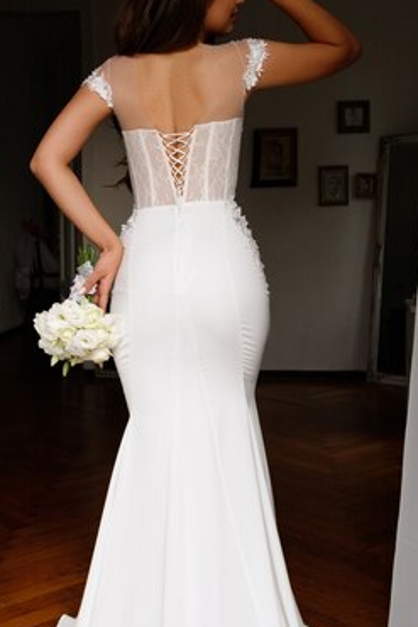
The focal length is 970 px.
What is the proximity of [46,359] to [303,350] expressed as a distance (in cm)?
234

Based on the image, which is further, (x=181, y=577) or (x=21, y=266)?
(x=21, y=266)

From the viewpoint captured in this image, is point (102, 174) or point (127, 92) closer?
point (127, 92)

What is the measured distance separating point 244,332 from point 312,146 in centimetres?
559

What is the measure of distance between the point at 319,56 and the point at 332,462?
295 cm

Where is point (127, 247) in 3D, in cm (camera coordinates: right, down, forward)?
(-18, -14, 210)

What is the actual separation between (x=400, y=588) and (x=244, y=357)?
635mm

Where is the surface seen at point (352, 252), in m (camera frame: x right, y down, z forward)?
(1.10, -0.46, 7.50)

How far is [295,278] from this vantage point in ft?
24.7

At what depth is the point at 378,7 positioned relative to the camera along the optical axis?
7317 millimetres

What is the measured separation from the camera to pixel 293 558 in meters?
3.27

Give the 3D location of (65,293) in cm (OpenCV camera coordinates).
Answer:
(-122, -17, 822)

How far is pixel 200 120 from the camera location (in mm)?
2036

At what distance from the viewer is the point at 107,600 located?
2.06 meters

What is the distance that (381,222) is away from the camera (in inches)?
291

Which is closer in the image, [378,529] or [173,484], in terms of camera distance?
[173,484]

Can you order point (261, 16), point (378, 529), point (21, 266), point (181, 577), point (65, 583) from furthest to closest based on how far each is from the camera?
point (21, 266) → point (261, 16) → point (378, 529) → point (65, 583) → point (181, 577)

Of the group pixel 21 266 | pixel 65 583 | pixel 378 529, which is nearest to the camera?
pixel 65 583

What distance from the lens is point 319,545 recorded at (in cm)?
342

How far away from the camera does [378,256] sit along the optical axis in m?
7.39

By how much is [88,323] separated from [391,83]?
5.99m

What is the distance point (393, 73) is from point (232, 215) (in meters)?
5.70

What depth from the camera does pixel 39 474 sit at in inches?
175
